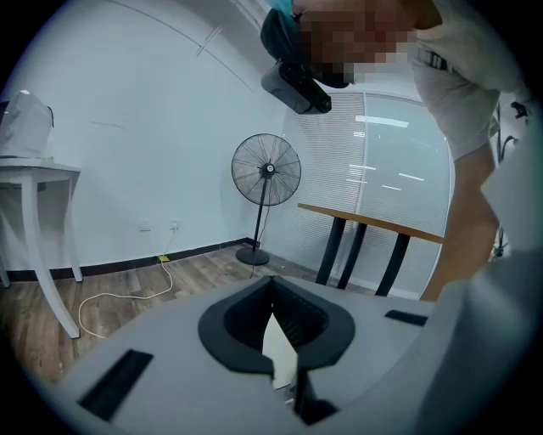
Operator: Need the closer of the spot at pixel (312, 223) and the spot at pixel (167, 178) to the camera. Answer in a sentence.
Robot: Checking the spot at pixel (312, 223) against the spot at pixel (167, 178), the one with less depth is the spot at pixel (167, 178).
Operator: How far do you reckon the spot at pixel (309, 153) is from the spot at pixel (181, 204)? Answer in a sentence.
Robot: The straight-line distance between the spot at pixel (309, 153) and the spot at pixel (181, 204) is 1.62 meters.
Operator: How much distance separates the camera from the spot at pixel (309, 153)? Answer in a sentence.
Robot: The photo places the spot at pixel (309, 153) at a depth of 1.57 meters.
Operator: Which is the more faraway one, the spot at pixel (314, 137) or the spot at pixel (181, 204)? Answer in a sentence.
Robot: Given the spot at pixel (314, 137) and the spot at pixel (181, 204), the farther one from the lens is the spot at pixel (314, 137).
